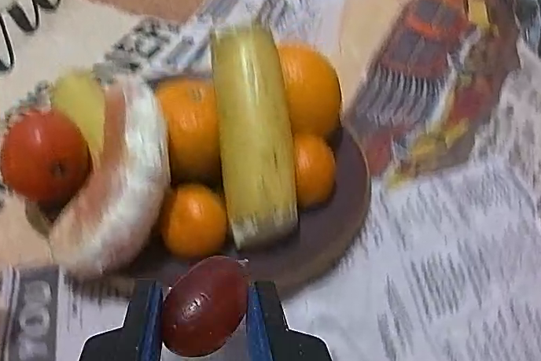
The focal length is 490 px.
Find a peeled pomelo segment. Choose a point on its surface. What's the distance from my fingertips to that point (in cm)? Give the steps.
Where the fingertips would meet: pixel (202, 313), depth ≈ 12.9 cm
Peeled pomelo segment: pixel (105, 223), depth ≈ 21.4 cm
Forward = object depth − fingertip depth = 21.4 − 12.9 = 8.5 cm
Right of the fingertips ≈ -4.2 cm
Down from the fingertips ≈ -1.7 cm
Straight-line distance = √(forward² + right² + down²) = √(8.5² + (-4.2)² + (-1.7)²) = 9.6 cm
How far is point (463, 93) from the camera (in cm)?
33.1
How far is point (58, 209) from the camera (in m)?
0.256
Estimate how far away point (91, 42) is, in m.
0.427
